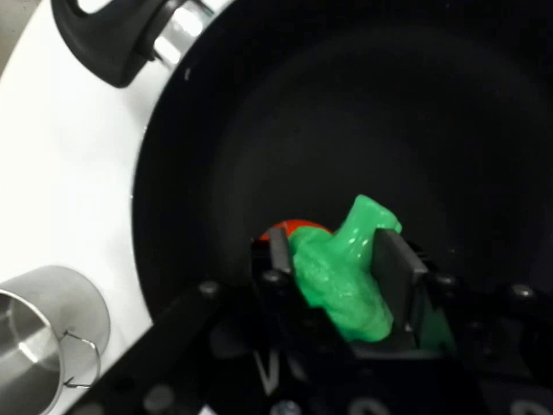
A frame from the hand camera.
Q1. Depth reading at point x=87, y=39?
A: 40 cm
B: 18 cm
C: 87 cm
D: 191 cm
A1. B

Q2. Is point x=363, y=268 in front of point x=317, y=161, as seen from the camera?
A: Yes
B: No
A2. A

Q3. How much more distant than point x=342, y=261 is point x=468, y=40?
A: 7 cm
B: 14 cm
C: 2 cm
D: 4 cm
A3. A

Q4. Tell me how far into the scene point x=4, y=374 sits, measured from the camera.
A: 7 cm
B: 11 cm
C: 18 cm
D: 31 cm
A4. D

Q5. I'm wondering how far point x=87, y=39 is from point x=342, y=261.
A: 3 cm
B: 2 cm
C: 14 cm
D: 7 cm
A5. C

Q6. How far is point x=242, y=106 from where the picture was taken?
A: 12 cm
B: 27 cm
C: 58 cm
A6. B

